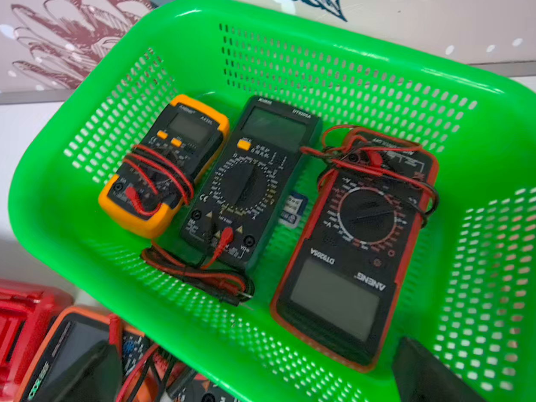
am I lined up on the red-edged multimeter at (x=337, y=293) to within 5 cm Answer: No.
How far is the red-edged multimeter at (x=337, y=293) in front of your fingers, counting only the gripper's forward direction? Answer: The forward distance from the fingertips along the approach axis to the red-edged multimeter at (x=337, y=293) is 10.3 cm.
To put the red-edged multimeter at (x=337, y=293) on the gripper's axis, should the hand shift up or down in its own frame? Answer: In the end effector's frame, pointing straight at the red-edged multimeter at (x=337, y=293) requires the gripper to move down.
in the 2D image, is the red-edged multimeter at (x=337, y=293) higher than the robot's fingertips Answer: Yes.
